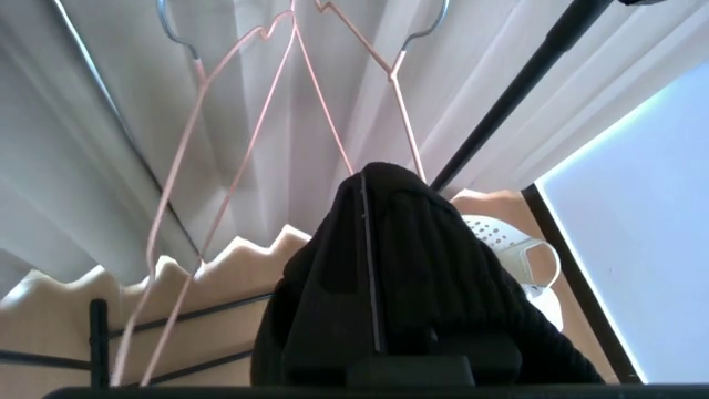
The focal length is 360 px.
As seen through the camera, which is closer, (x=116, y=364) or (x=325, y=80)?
(x=325, y=80)

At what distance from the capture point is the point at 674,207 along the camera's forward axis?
3.699ft

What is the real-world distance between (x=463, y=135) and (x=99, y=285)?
4.004 feet

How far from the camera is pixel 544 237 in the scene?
63.52 inches

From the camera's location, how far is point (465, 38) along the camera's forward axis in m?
0.670

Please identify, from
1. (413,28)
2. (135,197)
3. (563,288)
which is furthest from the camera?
(563,288)

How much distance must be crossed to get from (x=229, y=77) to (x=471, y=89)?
0.535 metres

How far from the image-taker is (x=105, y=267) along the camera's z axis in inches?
38.95

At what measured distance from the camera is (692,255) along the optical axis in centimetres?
109.8

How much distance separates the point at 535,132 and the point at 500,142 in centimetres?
11.6

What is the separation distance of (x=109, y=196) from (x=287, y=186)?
1.443 ft

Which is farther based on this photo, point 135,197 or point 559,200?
point 559,200

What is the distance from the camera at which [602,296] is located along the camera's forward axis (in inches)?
55.08

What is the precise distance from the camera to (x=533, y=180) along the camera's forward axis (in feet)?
5.238

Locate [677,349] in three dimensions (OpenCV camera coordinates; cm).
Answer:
(107.3, 49.8, 117.7)

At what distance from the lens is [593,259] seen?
1.417 m

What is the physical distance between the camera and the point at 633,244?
4.136 feet

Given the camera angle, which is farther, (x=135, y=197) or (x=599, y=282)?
(x=599, y=282)

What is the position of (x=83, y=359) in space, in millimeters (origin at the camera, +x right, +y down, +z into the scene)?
(-781, 474, 1054)

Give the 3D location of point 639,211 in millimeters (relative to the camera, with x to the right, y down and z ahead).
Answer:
(987, 45, 1225)

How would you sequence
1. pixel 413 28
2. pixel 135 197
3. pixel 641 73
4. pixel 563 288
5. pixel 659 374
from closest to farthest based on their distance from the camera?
pixel 413 28, pixel 135 197, pixel 641 73, pixel 659 374, pixel 563 288

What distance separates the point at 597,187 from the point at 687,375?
0.664 meters

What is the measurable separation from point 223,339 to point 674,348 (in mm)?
1482
